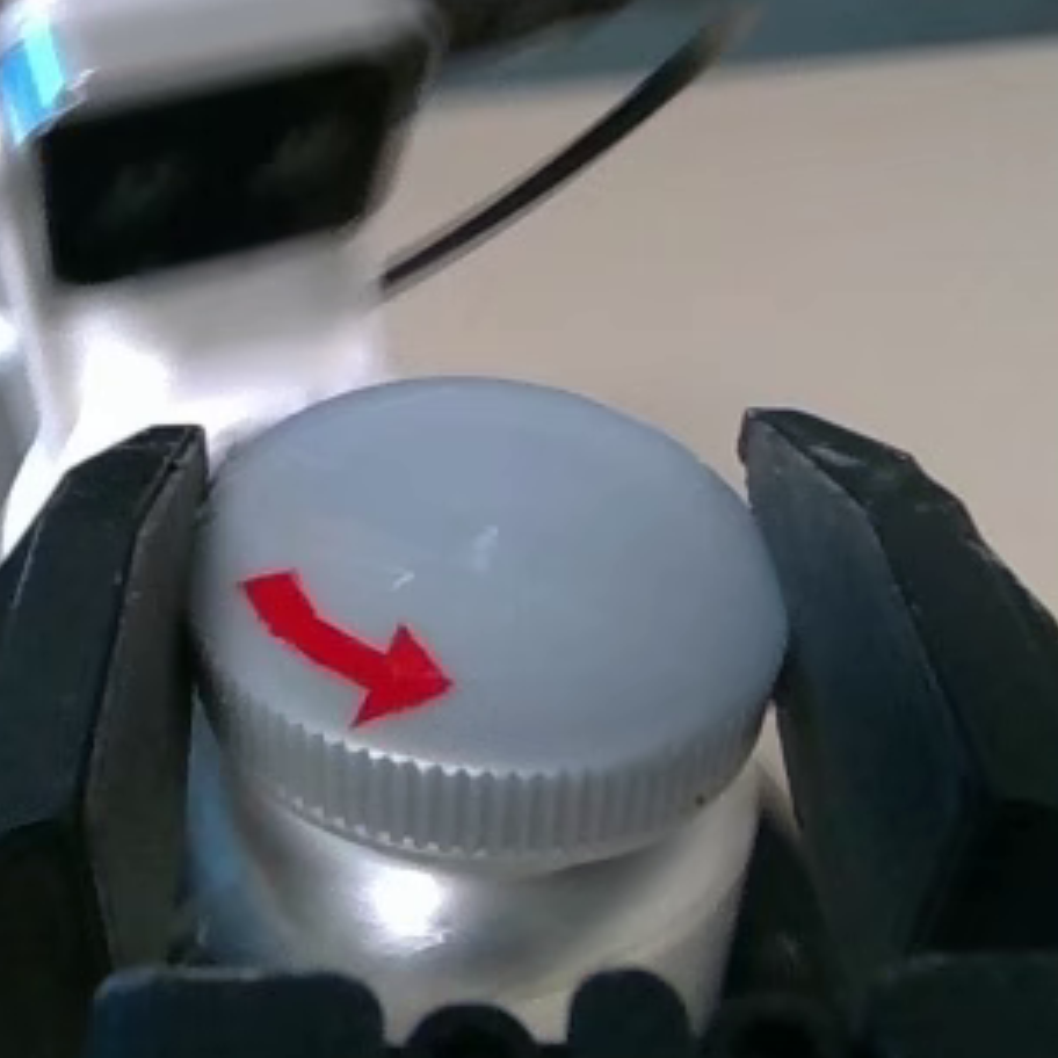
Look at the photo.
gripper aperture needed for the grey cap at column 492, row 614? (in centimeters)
5 centimeters
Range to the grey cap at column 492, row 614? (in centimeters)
11 centimeters
